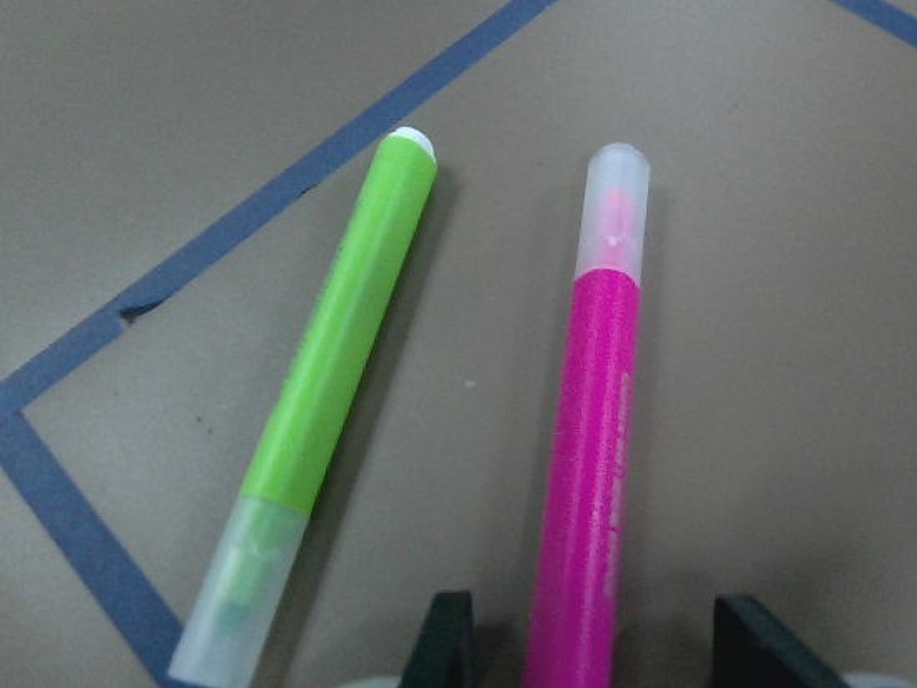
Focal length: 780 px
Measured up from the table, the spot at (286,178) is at 0.000 metres.
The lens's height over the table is 0.164 metres.
